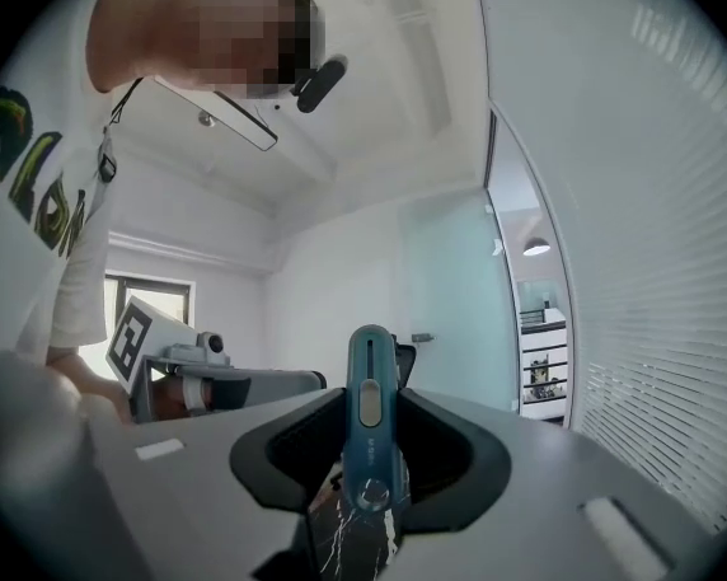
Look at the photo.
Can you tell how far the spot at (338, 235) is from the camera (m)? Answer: 2.334
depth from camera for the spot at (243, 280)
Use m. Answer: 2.596
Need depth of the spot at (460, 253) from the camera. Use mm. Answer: 1689
